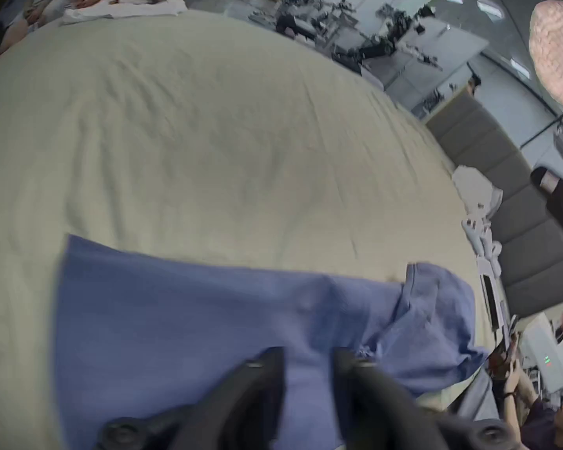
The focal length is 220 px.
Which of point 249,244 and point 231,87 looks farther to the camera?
point 231,87

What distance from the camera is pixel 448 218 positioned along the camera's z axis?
451 millimetres

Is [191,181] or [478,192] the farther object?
[478,192]

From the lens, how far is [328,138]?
326mm

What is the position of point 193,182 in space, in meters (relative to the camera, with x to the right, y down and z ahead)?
(-0.075, -0.037, 0.180)

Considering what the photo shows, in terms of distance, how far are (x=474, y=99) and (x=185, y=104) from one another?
1.285 metres

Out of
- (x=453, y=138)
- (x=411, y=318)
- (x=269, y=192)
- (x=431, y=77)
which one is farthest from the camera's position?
(x=431, y=77)

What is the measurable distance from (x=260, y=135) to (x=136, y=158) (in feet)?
0.458

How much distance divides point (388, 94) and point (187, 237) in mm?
3634

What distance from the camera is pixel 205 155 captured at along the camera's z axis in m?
0.200

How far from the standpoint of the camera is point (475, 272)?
408 mm

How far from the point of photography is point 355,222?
0.825ft

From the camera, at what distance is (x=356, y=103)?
509 millimetres

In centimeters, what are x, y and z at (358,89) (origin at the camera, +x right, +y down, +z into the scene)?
(24.1, -46.3, 63.3)

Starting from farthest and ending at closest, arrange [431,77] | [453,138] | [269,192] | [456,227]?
1. [431,77]
2. [453,138]
3. [456,227]
4. [269,192]

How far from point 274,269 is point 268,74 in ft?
1.221

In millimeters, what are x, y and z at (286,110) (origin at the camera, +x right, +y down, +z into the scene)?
(3, -175, 312)

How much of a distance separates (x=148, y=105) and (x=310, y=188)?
0.681ft

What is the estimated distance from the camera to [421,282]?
0.192m

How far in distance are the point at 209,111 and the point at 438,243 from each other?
43.1cm

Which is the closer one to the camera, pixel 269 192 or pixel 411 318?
pixel 411 318

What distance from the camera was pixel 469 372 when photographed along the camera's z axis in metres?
0.154

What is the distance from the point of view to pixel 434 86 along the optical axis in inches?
74.87
